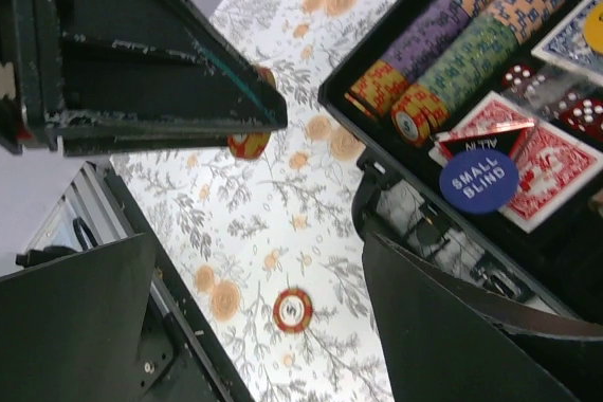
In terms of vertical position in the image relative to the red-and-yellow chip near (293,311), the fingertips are further up.
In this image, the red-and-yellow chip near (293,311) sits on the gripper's right.
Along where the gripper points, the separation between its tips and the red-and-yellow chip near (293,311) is 7.4 cm.
